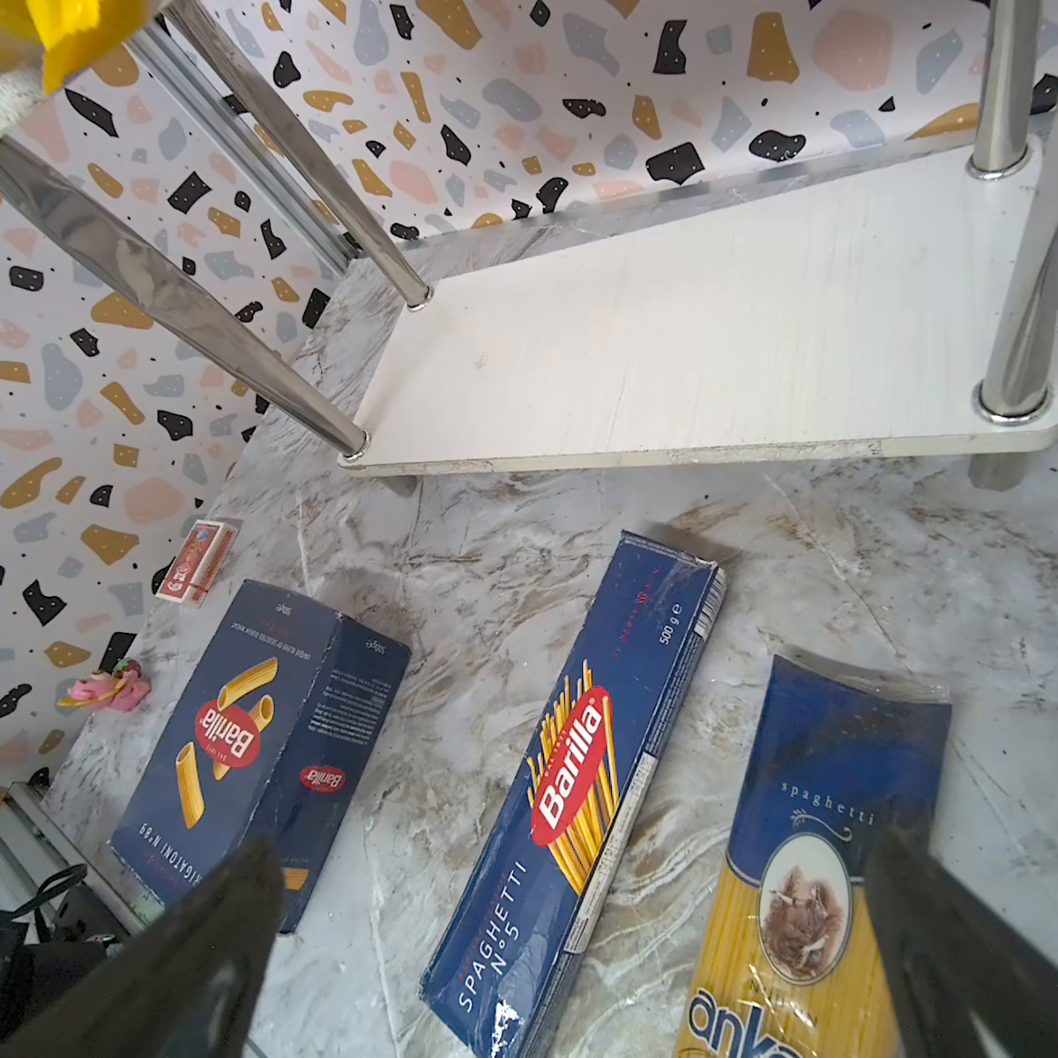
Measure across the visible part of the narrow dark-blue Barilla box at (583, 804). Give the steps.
Actual span ~ 7.2 cm
Endpoints: (515, 778), (633, 824)
Span in pixels = sqrt((633 - 515)**2 + (824 - 778)**2) = 127 px
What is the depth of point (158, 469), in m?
0.726
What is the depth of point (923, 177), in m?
0.364
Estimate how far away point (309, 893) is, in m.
0.410
